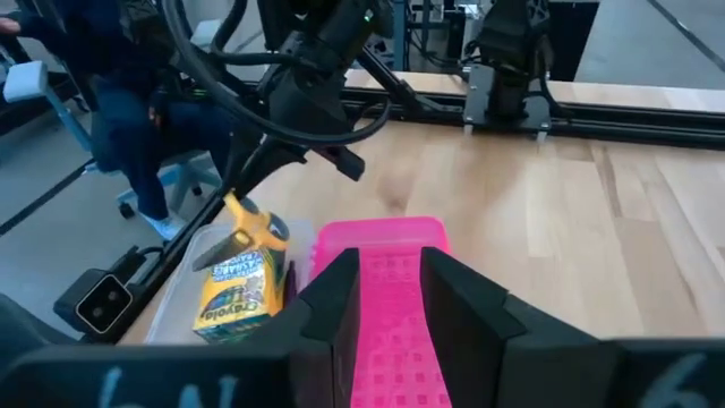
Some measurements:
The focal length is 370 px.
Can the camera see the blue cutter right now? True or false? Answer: False.
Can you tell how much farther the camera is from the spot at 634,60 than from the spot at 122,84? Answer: 47.5 inches.
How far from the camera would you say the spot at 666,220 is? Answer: 16.3 inches.
